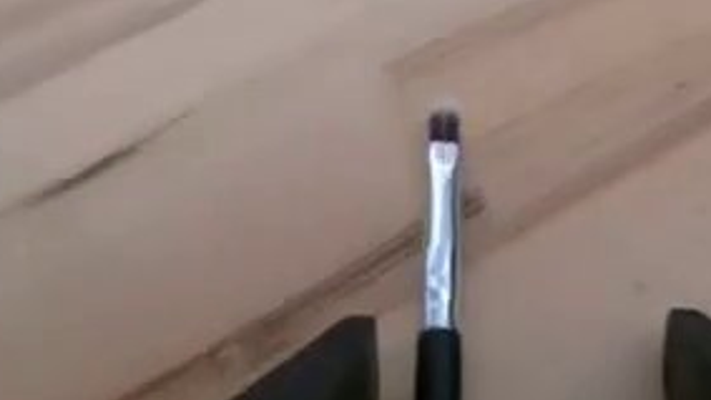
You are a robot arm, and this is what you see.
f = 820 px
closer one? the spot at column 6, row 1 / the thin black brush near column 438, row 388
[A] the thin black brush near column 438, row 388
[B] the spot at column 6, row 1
[A] the thin black brush near column 438, row 388
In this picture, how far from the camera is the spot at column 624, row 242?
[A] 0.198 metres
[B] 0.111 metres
[B] 0.111 metres
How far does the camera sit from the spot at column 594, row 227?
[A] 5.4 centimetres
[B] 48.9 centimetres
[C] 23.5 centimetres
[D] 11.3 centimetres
[D] 11.3 centimetres
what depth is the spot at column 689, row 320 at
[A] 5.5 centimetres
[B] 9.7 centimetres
[B] 9.7 centimetres
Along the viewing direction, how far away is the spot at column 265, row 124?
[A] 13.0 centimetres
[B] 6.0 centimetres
[A] 13.0 centimetres
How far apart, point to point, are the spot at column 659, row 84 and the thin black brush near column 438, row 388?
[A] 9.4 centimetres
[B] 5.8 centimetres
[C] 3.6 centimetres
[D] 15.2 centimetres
[B] 5.8 centimetres
